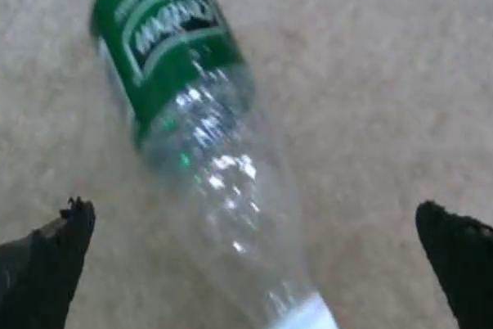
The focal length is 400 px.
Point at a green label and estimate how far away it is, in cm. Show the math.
Position in the image: (159, 29)
Edge pixels: (105, 62), (219, 7)
Apparent size = √((219 − 105)² + (62 − 7)²) = 127 px
Real size ≈ 4.9 cm
Depth = focal length × real size / apparent size = 400 × 4.9 / 127 = 15.4 cm
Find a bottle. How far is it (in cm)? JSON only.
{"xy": [179, 71], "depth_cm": 14.8}
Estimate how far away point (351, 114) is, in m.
0.206
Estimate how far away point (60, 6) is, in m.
0.211
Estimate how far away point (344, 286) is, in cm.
18.3
